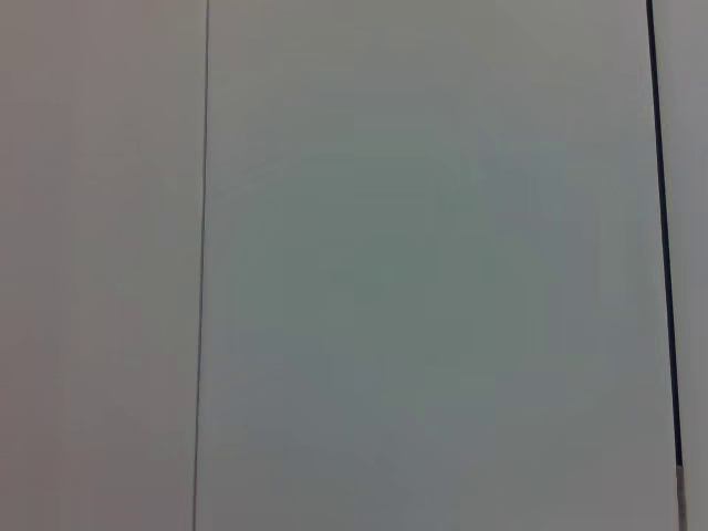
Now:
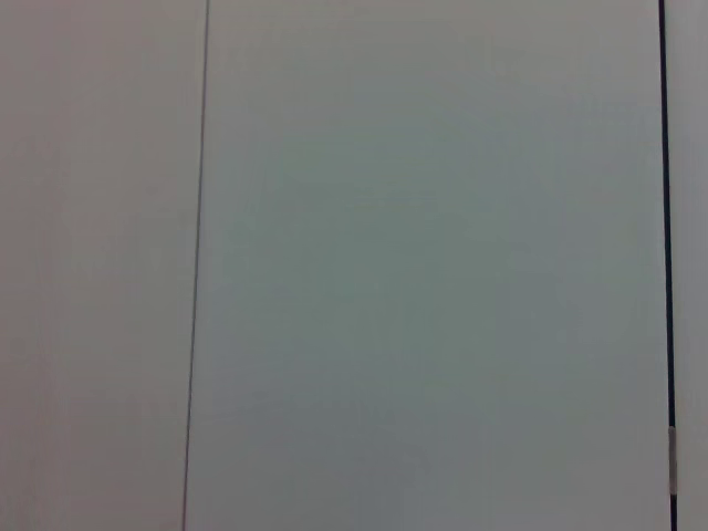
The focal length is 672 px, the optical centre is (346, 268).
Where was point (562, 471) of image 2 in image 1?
[570, 514]
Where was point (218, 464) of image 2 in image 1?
[225, 509]
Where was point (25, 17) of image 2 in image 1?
[30, 68]
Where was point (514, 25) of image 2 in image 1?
[508, 70]
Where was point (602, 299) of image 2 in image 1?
[604, 339]
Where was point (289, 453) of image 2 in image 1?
[295, 497]
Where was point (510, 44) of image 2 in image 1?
[504, 88]
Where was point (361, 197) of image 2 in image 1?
[361, 240]
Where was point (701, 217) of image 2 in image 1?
[700, 256]
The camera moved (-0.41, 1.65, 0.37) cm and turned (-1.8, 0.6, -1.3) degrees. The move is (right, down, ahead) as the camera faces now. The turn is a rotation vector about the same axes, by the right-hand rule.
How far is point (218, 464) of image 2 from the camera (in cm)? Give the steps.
Match in image 1: (225, 509)
Lens distortion: small
Without the rotation = (225, 509) rotated by (1.8, -0.6, 1.3) degrees = (214, 483)
Parallax in y = 483 − 464 = 19 px
Pixels from centre = 483 − 268 = 215 px
Depth = (focal length × move down − pixels from centre × move ahead) ÷ parallax = (672 × 1.65 − 215 × 0.37) ÷ 19 = (1108.8 − 79.55) ÷ 19 = 1029.25 ÷ 19 = 54.2 cm
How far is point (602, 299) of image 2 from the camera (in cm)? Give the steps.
Match in image 1: (604, 339)
Lens distortion: small
Without the rotation = (604, 339) rotated by (1.8, -0.6, 1.3) degrees = (594, 323)
Parallax in y = 323 − 299 = 24 px
Pixels from centre = 323 − 268 = 55 px
Depth = (focal length × move down − pixels from centre × move ahead) ÷ parallax = (672 × 1.65 − 55 × 0.37) ÷ 24 = (1108.8 − 20.35) ÷ 24 = 1088.45 ÷ 24 = 45.4 cm
